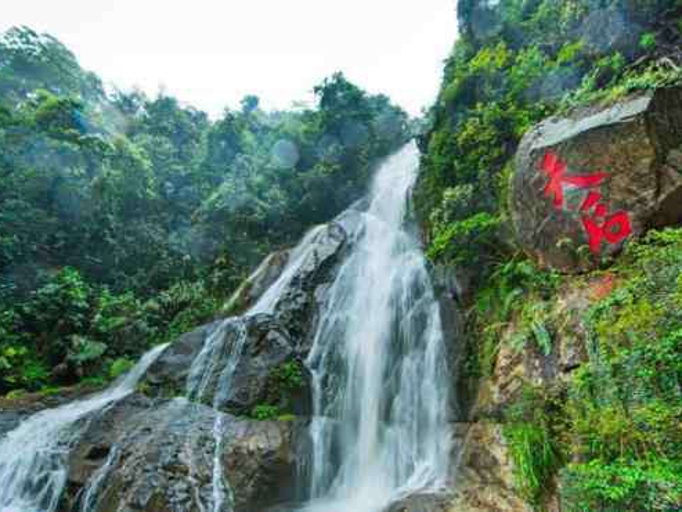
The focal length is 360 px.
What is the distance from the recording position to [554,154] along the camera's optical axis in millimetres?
5314

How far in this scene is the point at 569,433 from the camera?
3800mm

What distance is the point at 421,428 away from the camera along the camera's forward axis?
21.0 ft

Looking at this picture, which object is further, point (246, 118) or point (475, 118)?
point (246, 118)

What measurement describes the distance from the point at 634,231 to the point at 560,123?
2.09 m

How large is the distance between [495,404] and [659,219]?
3270mm

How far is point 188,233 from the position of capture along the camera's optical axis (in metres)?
16.2

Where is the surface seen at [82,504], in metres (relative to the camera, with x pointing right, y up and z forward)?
(-3.70, -3.58, 5.46)

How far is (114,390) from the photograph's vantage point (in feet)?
29.2

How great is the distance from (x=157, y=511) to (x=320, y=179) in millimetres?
13144

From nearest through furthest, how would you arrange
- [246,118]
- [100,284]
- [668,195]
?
[668,195] → [100,284] → [246,118]

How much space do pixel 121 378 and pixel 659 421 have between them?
10.5 m

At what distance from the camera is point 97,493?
5.37 meters

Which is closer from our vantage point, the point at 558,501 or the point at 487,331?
the point at 558,501

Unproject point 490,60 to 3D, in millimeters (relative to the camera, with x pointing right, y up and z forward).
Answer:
(3972, 5171, 9331)

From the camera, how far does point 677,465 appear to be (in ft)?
7.97

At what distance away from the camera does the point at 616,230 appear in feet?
15.2

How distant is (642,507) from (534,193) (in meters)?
4.27

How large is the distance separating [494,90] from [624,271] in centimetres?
617

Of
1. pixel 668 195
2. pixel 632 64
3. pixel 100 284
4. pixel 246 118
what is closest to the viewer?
pixel 668 195

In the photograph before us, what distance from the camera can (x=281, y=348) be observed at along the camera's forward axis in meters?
7.67

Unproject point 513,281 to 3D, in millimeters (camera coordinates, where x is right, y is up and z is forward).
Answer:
(2992, -439, 6055)

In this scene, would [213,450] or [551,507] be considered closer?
[551,507]
